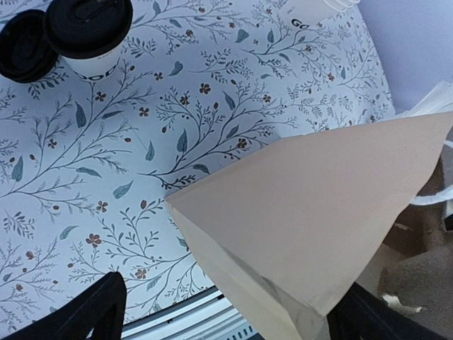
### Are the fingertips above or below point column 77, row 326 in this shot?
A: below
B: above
B

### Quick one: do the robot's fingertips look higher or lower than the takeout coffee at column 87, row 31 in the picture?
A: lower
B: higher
A

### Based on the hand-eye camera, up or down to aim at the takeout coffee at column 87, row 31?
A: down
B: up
B

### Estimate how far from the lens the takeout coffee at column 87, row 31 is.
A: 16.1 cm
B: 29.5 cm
A

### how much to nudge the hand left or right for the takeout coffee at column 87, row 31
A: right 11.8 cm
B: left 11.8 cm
B

